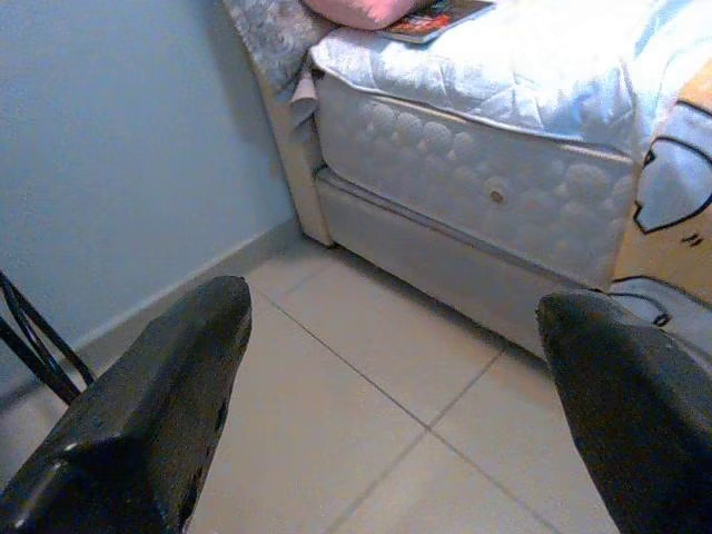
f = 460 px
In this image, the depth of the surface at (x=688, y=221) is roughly 53.2 centimetres.
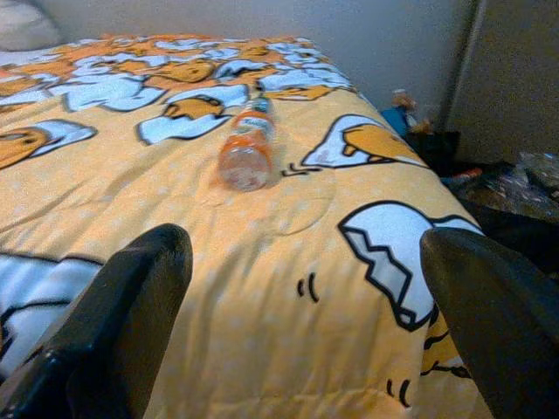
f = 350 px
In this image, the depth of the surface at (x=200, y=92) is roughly 61.2 centimetres.
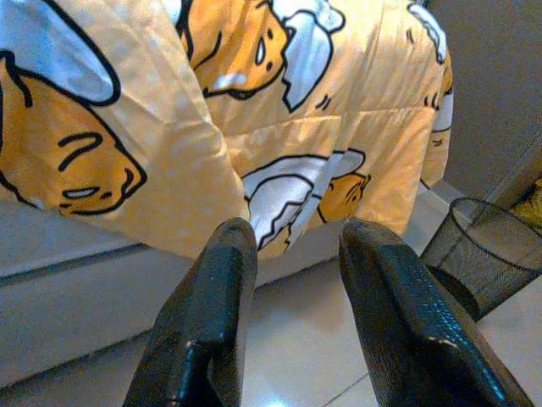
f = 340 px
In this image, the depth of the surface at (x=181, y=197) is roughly 35.6 centimetres.
